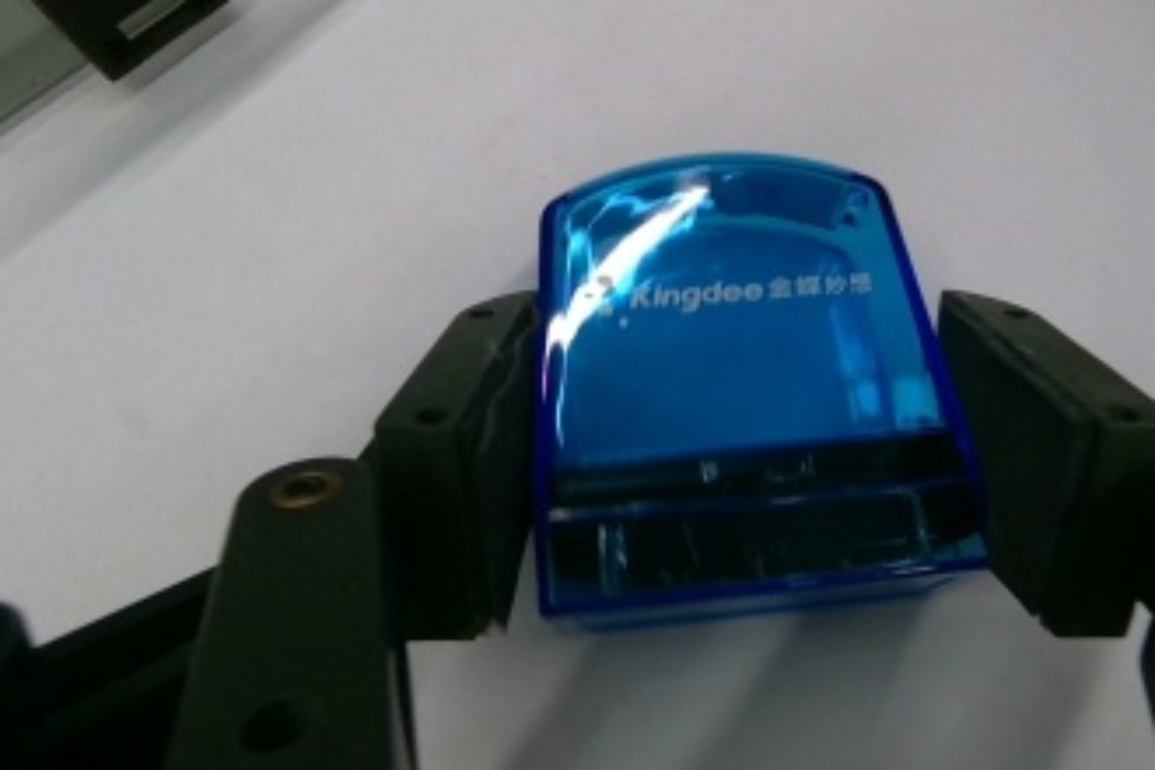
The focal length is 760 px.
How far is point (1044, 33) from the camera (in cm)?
14.3
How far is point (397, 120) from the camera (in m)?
0.129
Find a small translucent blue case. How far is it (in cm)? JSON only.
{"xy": [757, 474], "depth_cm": 8.1}
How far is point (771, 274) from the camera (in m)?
0.092
